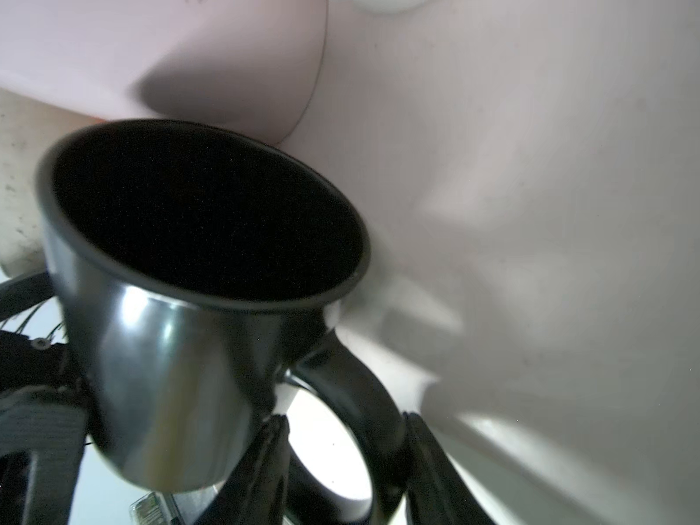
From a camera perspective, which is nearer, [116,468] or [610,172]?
[610,172]

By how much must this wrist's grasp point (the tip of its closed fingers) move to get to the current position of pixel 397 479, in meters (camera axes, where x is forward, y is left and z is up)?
(-0.025, -0.015, 0.002)

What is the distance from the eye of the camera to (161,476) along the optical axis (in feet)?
0.256

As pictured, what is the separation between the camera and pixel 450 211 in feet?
0.266

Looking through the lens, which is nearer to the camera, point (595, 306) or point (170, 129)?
point (595, 306)

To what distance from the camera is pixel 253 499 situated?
0.061 meters

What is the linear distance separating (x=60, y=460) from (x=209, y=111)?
10.3 cm

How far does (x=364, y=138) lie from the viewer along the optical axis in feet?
0.321

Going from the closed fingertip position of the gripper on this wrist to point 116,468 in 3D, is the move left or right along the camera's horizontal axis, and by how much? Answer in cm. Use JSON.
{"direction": "left", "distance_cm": 6.2}

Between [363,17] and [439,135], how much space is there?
0.149 feet

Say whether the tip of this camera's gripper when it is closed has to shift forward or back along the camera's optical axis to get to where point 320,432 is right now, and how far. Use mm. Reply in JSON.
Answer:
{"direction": "forward", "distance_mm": 48}

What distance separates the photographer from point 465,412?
88 millimetres

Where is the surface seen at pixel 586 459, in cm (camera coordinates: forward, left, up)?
(6.8, -5.4, -4.2)

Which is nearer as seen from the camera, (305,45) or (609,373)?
(609,373)

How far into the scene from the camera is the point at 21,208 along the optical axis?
3.79 inches

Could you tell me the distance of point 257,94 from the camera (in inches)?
3.93

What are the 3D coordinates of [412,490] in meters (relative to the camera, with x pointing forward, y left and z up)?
(0.076, -0.016, -0.055)

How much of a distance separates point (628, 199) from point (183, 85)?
0.373 feet

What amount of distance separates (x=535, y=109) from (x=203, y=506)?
45.8cm

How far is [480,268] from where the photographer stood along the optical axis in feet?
0.257

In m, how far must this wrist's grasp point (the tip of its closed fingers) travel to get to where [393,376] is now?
0.025

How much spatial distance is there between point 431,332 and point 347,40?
3.64 inches

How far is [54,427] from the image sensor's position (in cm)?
7.1

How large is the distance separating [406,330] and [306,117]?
0.282ft

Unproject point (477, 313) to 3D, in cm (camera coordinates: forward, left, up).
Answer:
(8.1, -3.4, -1.3)
